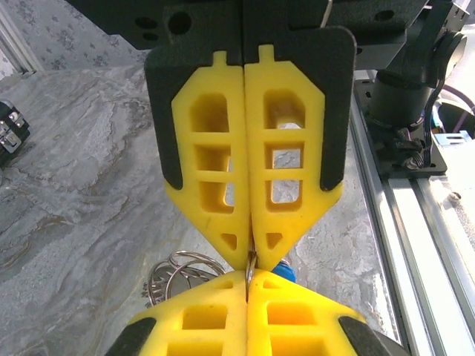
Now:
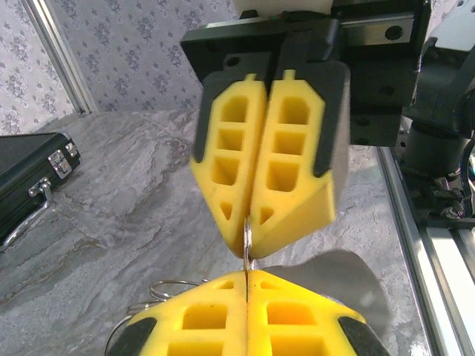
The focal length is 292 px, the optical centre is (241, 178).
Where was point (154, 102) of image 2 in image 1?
[106, 57]
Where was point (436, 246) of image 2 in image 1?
[397, 196]
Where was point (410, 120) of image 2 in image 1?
[376, 71]
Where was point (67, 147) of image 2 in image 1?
[11, 117]
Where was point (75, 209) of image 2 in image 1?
[32, 185]
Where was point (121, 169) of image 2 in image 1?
[78, 137]
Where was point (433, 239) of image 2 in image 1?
[394, 190]
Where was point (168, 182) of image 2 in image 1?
[131, 149]
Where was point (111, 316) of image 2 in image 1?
[86, 292]
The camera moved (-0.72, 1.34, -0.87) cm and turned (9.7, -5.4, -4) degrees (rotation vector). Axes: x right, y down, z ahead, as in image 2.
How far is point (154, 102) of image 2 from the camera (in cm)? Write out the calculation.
Match in image 1: (106, 57)
Lens distortion: small
With the camera's turn undone = (106, 57) rotated by (-9.7, 5.4, 4) degrees = (151, 108)
Disparity in y = 108 − 102 = 6 px, too small to triangulate
Depth ≈ 77.0 cm
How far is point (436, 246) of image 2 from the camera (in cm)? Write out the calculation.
Match in image 1: (397, 196)
Lens distortion: small
With the camera's turn undone = (397, 196) rotated by (-9.7, 5.4, 4) degrees = (436, 262)
Disparity in y = 262 − 246 = 16 px
Pixels from centre = 262 − 178 = 84 px
Depth = (focal length × move down − pixels from centre × move ahead) / disparity = (292 × 1.34 − 84 × (-0.87)) / 16 = (391.28 − (-73.08)) / 16 = 464.36 / 16 = 29.0 cm
